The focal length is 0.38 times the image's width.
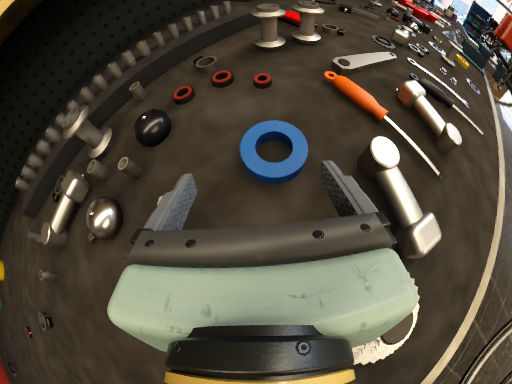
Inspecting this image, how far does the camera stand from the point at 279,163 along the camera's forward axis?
191 millimetres

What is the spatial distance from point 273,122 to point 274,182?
0.229 ft

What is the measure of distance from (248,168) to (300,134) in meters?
0.07

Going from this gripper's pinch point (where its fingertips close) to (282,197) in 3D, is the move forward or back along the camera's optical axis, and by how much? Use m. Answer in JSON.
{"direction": "forward", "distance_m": 0.034}

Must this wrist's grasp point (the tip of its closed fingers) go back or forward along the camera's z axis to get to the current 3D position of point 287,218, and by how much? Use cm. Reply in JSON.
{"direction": "forward", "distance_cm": 2.6}

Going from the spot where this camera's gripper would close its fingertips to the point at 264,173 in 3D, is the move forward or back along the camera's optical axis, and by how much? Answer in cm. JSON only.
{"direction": "forward", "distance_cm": 2.5}

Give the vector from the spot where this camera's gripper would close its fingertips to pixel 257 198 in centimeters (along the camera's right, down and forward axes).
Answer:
(0.1, 2.0, 3.6)

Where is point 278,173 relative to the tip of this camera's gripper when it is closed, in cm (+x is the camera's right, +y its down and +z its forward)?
(2.1, -0.5, 2.4)

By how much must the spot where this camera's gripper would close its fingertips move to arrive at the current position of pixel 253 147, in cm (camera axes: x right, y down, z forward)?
(-0.4, -3.4, 3.6)

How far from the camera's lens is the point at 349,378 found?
2.9 cm

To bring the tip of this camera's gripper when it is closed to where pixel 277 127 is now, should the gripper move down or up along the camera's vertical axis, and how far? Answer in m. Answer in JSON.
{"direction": "up", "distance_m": 0.059}

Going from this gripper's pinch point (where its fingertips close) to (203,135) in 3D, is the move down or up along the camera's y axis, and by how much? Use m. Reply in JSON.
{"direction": "up", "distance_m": 0.059}

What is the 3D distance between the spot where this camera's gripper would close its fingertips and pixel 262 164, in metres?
0.03

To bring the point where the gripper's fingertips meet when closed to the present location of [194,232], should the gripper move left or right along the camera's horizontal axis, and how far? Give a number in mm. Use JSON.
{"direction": "left", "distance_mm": 27}

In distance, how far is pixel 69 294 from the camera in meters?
0.17

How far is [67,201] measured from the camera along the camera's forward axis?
0.19 meters

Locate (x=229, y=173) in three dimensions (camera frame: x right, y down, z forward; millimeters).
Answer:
(-29, -20, 212)

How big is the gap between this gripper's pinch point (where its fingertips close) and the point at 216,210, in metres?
0.06

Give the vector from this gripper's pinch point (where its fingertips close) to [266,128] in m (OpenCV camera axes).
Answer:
(0.011, -0.057, 0.043)

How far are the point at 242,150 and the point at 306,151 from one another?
2.64 inches
